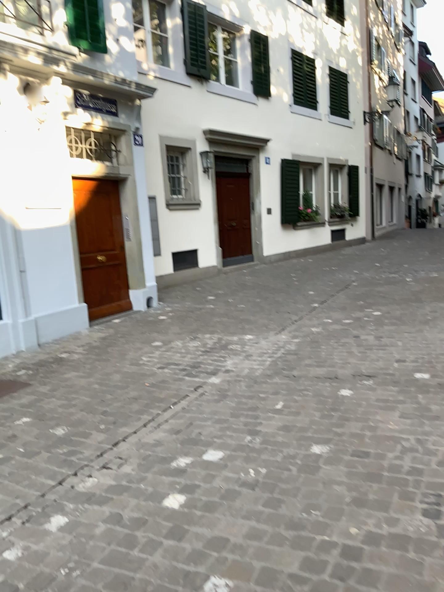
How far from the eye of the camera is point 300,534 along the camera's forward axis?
6.36ft

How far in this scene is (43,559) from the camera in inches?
76.7

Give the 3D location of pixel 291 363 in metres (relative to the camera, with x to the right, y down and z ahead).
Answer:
(0.59, 0.62, 4.14)

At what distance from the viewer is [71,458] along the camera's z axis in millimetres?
2781

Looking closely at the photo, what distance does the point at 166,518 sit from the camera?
213cm

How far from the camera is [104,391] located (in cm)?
380

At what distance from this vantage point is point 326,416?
300 centimetres

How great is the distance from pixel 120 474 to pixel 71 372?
6.22 feet

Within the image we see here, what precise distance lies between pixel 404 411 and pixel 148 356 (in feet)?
8.00

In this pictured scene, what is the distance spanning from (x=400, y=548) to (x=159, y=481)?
3.80ft

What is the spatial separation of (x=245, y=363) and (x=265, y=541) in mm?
2348

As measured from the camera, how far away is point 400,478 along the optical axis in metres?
2.24

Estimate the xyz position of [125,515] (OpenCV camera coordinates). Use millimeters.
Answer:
(-424, 999, 2180)

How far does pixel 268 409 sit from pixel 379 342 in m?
1.72

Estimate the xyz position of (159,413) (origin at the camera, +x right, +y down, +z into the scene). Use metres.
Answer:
(-0.41, 0.83, 3.31)

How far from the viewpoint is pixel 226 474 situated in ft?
8.07

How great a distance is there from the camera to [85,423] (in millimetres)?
3234
